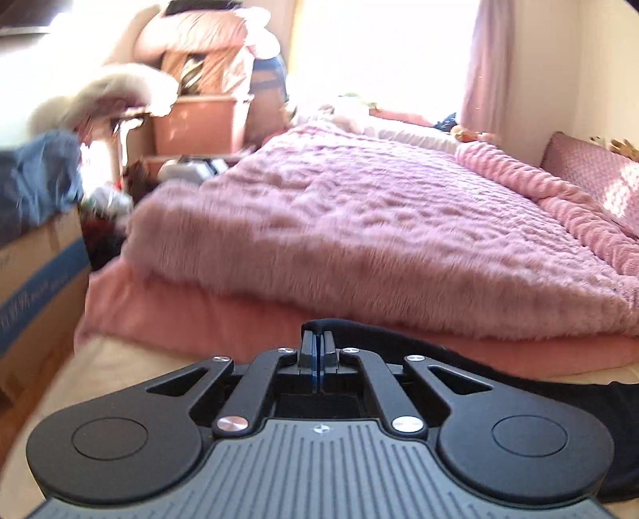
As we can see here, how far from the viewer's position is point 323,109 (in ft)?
6.52

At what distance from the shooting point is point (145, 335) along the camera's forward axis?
14.05 inches

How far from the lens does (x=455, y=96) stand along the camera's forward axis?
6.569 ft

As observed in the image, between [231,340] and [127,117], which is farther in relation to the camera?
[127,117]

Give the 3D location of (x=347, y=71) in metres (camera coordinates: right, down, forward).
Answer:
(0.251, -1.557, 2.011)

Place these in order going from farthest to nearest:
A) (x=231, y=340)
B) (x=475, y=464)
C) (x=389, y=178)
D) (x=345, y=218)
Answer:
(x=389, y=178), (x=345, y=218), (x=231, y=340), (x=475, y=464)

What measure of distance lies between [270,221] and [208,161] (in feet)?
4.22

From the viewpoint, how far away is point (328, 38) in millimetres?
1829

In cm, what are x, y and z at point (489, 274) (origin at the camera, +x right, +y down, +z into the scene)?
(24.7, 1.1, 37.5)

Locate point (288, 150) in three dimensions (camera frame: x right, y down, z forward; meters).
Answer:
(-0.129, -0.526, 1.286)

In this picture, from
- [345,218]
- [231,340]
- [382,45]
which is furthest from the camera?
[382,45]

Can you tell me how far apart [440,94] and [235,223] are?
244.1 centimetres

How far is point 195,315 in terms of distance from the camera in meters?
0.38

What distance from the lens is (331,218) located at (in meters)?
0.48

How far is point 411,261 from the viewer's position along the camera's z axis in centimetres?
37.5

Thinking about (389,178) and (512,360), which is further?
(389,178)

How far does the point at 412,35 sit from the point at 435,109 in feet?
2.24

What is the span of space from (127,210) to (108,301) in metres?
0.95

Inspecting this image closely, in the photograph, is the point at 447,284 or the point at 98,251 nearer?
the point at 447,284

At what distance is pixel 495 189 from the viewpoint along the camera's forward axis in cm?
120.7

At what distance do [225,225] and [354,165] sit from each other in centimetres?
81.5

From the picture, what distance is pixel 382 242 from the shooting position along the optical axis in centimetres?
39.5

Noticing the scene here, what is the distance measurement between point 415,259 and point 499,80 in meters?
2.25
